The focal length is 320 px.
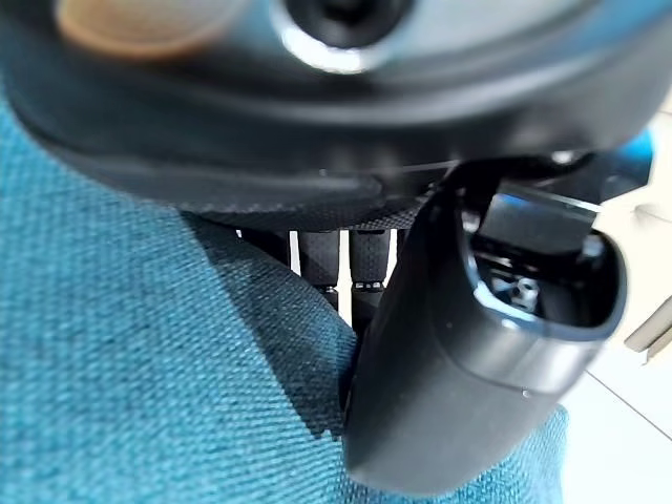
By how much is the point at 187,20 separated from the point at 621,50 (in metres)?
0.060

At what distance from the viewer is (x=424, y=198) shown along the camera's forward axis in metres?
0.076

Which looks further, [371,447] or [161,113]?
[371,447]

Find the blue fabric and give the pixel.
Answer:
(137, 369)

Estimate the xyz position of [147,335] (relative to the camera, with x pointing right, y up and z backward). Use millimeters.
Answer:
(-42, -15, -66)

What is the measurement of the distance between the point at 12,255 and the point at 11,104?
0.028 metres

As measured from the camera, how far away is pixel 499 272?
0.065m

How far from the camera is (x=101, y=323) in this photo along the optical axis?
2.42 inches

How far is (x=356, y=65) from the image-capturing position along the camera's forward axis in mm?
47

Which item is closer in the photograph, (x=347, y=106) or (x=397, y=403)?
(x=347, y=106)

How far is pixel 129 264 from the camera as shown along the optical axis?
72 mm

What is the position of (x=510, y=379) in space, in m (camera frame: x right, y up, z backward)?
(0.031, -0.022, -0.061)

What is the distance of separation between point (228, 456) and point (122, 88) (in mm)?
73

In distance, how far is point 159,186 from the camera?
2.49 inches

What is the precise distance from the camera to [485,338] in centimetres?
5.9

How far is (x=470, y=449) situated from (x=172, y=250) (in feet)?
0.287

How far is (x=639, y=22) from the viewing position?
1.62 inches

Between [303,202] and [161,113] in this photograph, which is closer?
[161,113]
